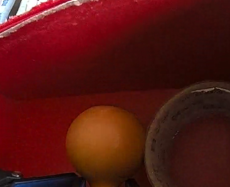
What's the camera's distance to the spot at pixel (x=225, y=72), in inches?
6.3 in
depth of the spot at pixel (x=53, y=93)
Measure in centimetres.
25.0 cm
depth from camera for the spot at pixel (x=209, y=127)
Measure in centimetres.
18.0 cm
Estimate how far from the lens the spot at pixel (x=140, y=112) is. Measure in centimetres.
21.3 cm
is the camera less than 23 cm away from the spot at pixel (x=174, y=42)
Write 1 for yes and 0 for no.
1
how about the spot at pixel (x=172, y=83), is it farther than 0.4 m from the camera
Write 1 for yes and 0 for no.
0
